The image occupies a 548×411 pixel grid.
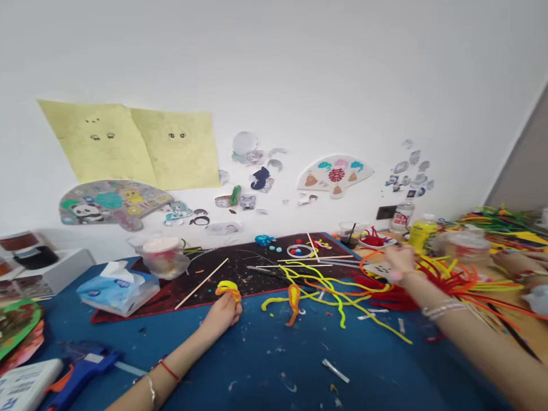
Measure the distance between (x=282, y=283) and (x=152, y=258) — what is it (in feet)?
1.17

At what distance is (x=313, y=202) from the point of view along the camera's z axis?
76.0 centimetres

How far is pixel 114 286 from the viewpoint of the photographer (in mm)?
369

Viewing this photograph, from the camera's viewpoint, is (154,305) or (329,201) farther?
(329,201)

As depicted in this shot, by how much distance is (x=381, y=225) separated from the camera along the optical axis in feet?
3.06

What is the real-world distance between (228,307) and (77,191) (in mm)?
617

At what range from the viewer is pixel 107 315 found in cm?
35.6

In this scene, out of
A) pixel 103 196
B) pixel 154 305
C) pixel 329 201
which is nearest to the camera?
pixel 154 305

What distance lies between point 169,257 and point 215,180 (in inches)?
13.54

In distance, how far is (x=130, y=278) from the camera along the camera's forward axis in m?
0.37

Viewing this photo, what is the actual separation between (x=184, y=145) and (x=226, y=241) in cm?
46.7

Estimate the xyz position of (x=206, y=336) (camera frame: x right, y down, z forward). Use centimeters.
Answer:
(-11.3, 29.0, 28.5)

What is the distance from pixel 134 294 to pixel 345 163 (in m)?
0.84

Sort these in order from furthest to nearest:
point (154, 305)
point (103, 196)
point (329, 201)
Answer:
point (329, 201)
point (103, 196)
point (154, 305)

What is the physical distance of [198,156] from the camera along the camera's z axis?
1.835 ft

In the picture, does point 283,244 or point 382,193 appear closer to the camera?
point 283,244

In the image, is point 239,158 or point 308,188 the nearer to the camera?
point 239,158

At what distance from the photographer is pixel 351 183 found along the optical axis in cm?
78.5

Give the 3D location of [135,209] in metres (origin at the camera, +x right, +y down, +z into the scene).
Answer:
(-0.464, 0.018, 0.563)

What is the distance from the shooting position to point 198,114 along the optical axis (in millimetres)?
524

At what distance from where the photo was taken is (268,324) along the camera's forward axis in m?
0.35

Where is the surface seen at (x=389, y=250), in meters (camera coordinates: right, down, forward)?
(0.270, 0.140, 0.448)

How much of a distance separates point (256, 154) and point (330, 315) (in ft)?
2.00
